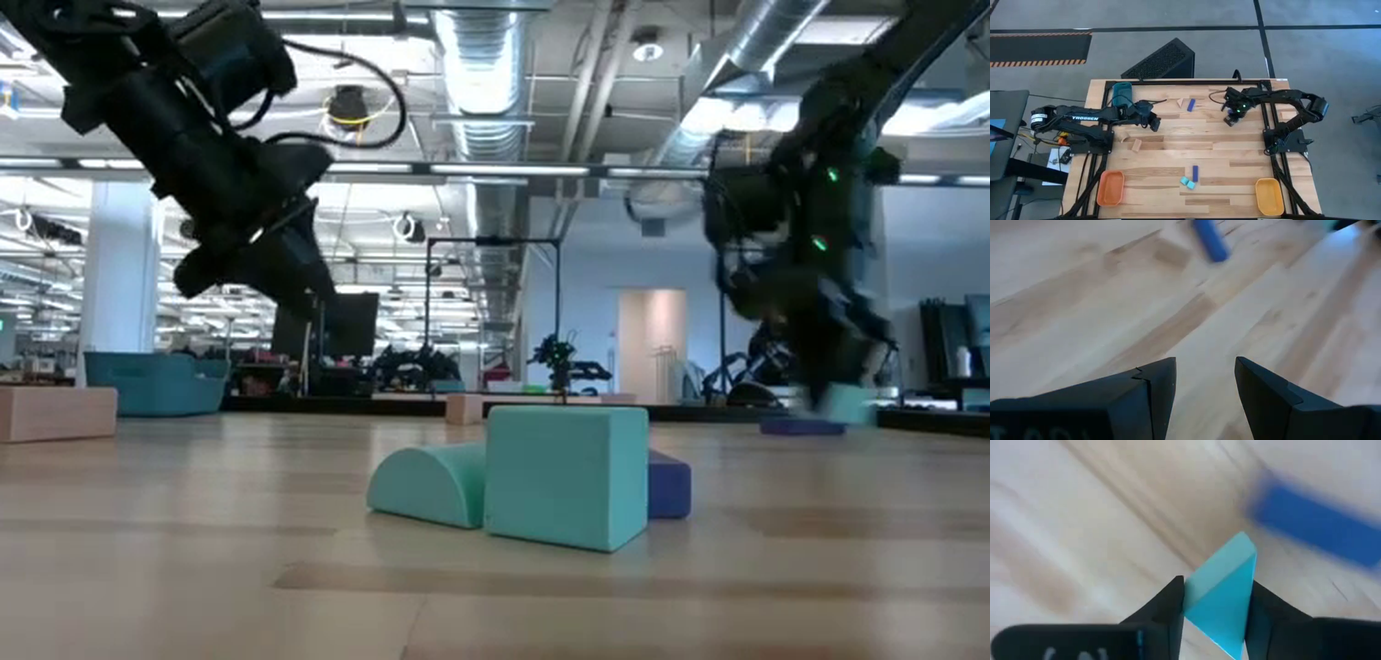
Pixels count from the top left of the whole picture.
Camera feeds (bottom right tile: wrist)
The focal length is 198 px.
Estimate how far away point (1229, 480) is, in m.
0.123
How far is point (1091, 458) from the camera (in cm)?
13.8
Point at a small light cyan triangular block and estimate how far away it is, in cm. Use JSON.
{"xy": [1225, 595], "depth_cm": 8.1}
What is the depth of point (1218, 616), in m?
0.083
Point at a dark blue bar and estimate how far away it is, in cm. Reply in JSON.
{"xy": [1314, 526], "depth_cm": 11.9}
